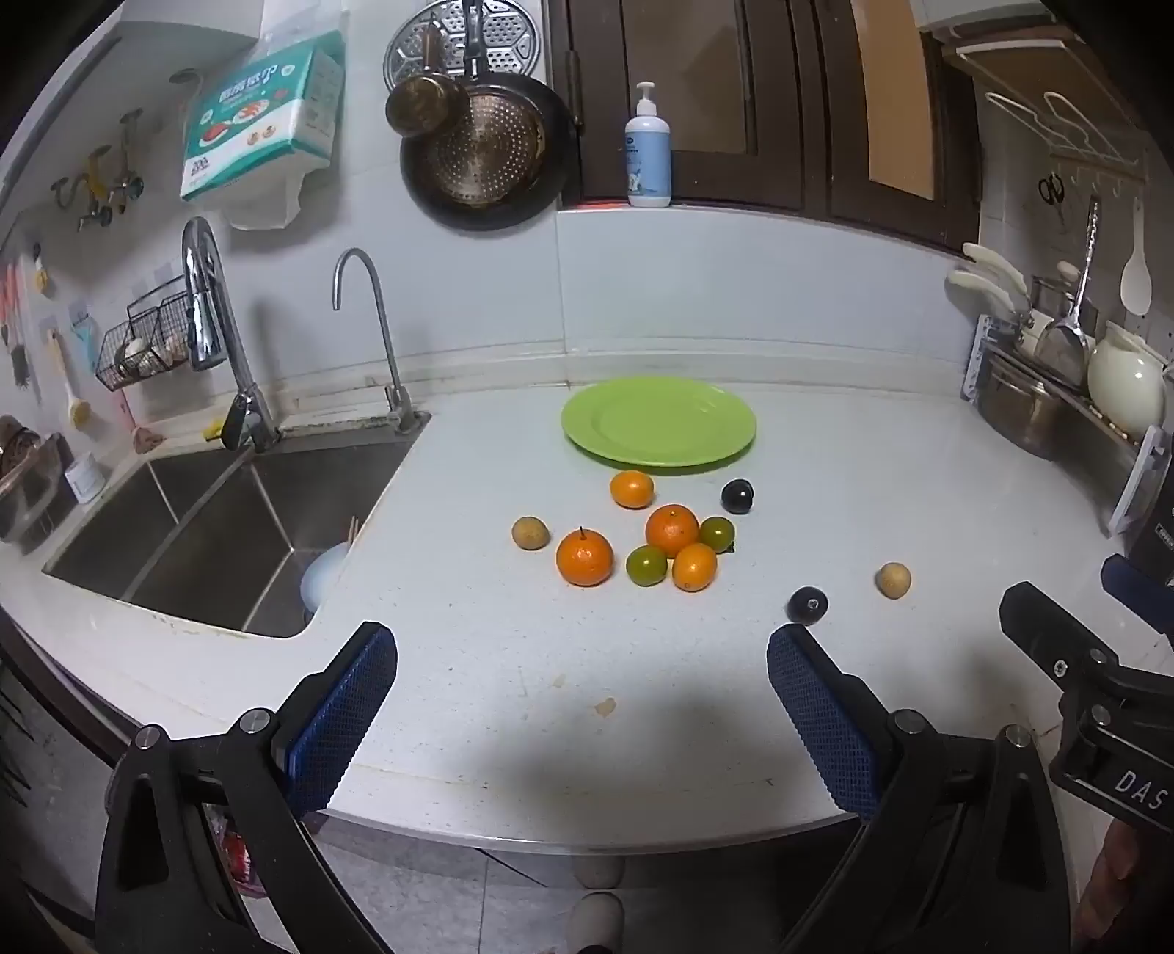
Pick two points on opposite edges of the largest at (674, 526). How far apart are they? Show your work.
True size ≈ 4.0 cm
Edge pixels: (649, 544), (694, 514)
Apparent size = √((694 − 649)² + (544 − 514)²) = 54 px
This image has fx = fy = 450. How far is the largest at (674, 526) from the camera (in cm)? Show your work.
Distance = focal length × true size ÷ apparent size = 450 × 4.0 ÷ 54 = 33.3 cm
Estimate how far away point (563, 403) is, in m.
0.571
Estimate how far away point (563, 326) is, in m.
0.590
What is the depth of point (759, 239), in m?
0.499
